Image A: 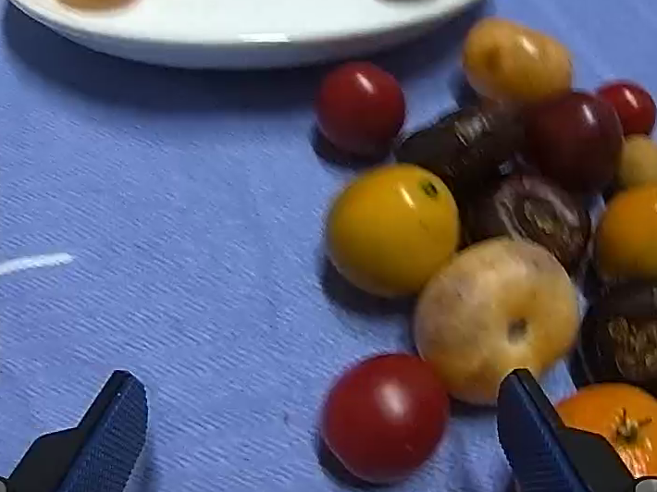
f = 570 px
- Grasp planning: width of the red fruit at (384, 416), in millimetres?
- About 32 mm
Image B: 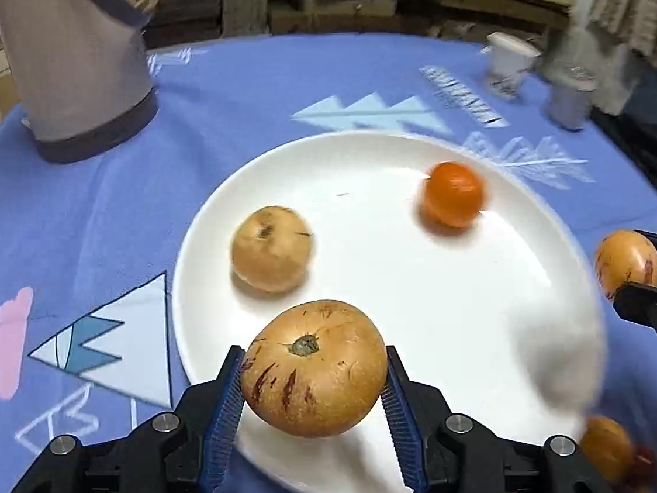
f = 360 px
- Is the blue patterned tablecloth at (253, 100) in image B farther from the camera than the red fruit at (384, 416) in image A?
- Yes
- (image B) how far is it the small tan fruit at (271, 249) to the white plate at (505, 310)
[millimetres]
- About 151 mm
